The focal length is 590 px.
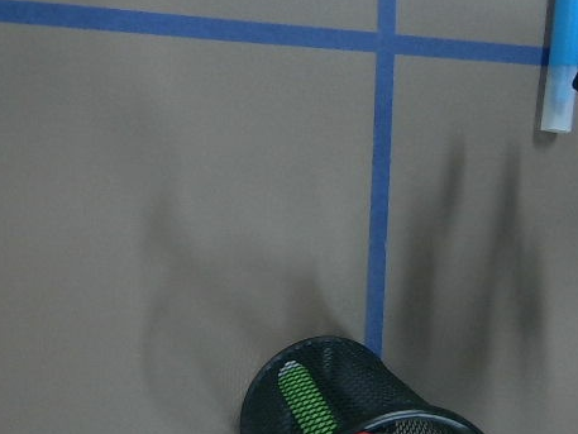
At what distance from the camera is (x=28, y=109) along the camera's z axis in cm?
25.4

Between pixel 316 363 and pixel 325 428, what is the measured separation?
49mm

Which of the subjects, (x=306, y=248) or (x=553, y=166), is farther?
(x=553, y=166)

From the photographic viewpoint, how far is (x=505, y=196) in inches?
12.54

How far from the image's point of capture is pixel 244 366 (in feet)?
0.952

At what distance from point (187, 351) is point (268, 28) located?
15.9cm

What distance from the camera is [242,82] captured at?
0.276m

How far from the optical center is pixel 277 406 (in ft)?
0.878

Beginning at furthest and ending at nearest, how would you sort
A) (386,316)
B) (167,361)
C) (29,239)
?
(386,316), (167,361), (29,239)

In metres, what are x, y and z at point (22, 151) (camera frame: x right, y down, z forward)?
(-0.116, -0.029, 0.256)

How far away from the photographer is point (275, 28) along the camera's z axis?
0.911 feet

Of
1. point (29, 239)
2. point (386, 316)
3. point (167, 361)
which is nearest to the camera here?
point (29, 239)

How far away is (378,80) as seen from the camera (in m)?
0.294

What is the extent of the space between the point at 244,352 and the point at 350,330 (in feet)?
0.181

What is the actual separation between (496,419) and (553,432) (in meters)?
0.039

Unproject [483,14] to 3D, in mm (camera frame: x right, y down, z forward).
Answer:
(103, -107, 305)

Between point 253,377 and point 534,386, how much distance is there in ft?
0.531

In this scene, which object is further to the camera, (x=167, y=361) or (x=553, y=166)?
(x=553, y=166)

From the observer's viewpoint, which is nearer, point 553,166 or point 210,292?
point 210,292

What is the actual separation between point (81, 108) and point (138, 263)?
0.245 ft

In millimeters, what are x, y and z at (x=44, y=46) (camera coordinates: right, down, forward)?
(-107, -75, 254)

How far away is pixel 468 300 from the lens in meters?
0.318

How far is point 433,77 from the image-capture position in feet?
0.987
